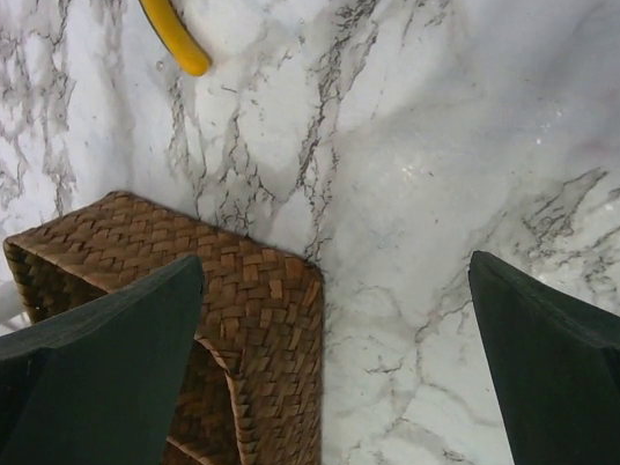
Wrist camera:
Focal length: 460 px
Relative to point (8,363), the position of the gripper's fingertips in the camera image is higher.
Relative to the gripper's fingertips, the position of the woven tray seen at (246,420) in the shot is lower.
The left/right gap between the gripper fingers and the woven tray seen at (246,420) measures 1.9 in left.
